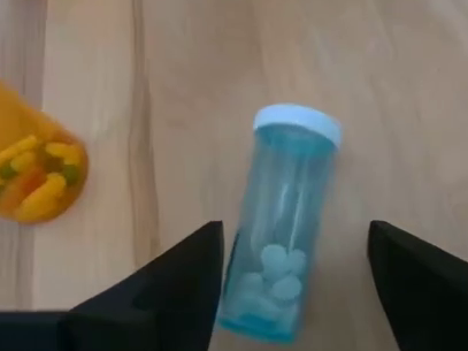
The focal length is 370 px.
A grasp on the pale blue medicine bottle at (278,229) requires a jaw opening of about 23 mm.
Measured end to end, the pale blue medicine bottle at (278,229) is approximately 62 mm.
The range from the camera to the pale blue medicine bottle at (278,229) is 101 mm.
